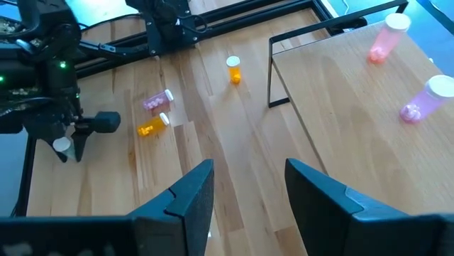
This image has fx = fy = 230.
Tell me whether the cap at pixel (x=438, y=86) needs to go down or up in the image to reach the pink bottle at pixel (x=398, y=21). up
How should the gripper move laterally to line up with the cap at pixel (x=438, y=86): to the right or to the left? right
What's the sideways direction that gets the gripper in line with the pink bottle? right
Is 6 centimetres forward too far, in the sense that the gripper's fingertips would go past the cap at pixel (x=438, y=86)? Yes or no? no
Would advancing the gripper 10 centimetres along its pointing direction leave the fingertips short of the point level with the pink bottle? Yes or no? yes
